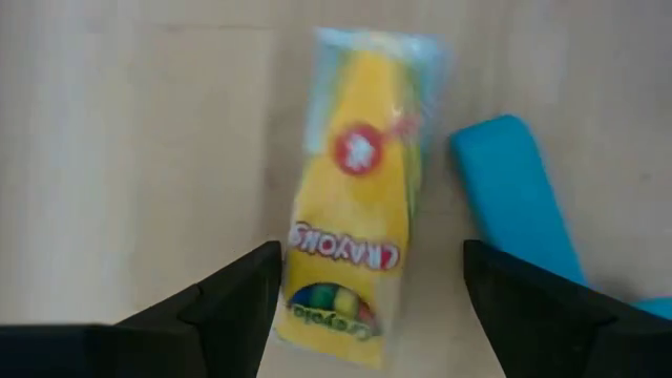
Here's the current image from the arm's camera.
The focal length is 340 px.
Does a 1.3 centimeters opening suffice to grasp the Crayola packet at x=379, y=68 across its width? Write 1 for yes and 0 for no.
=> 0
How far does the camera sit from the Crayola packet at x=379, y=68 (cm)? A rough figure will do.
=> Approximately 9 centimeters.
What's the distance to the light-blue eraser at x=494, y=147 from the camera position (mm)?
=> Approximately 90 millimeters.
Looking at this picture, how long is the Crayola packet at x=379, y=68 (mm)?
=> Approximately 90 millimeters.
